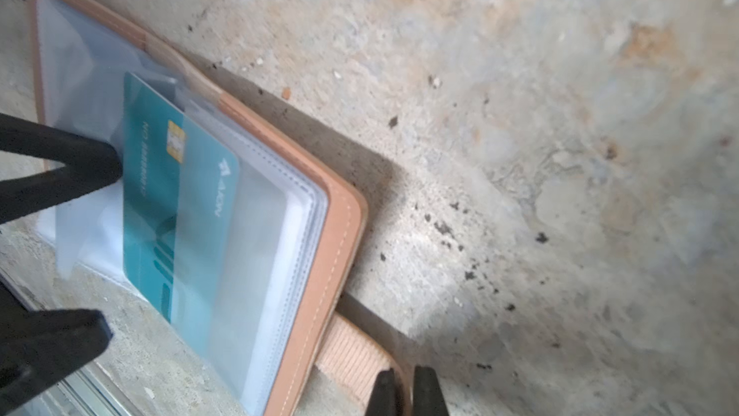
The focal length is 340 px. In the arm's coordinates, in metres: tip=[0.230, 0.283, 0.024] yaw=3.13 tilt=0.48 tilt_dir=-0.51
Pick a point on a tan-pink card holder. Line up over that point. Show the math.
Tan-pink card holder: pixel (339, 247)
Going straight down, the gripper lands at: (418, 364)
Error right in the picture ~ -0.022 m
Error up in the picture ~ 0.035 m
Picture right, in the arm's axes = (cos(yaw), sin(yaw)) = (cos(3.13), sin(3.13)) = (-1.000, 0.012)
Picture up, in the arm's axes = (-sin(yaw), cos(yaw)) = (-0.012, -1.000)
Move = error right * picture right + error up * picture up = -0.022 * (-1.000, 0.012) + 0.035 * (-0.012, -1.000) = (0.022, -0.035) m
Target = tip + move = (0.230, 0.283) + (0.022, -0.035) = (0.252, 0.248) m
Length of the move = sqrt(0.022**2 + (-0.035)**2) = 0.041 m
Lined up to begin with (within 0.02 m)? 0.041 >= 0.02, so no
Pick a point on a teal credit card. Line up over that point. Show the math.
Teal credit card: pixel (171, 195)
Going straight down, the gripper lands at: (418, 364)
Error right in the picture ~ -0.101 m
Error up in the picture ~ 0.042 m
Picture right, in the arm's axes = (cos(yaw), sin(yaw)) = (cos(3.13), sin(3.13)) = (-1.000, 0.012)
Picture up, in the arm's axes = (-sin(yaw), cos(yaw)) = (-0.012, -1.000)
Move = error right * picture right + error up * picture up = -0.101 * (-1.000, 0.012) + 0.042 * (-0.012, -1.000) = (0.100, -0.043) m
Target = tip + move = (0.230, 0.283) + (0.100, -0.043) = (0.330, 0.240) m
Length of the move = sqrt(0.100**2 + (-0.043)**2) = 0.109 m
Lined up to begin with (within 0.02 m)? 0.109 >= 0.02, so no
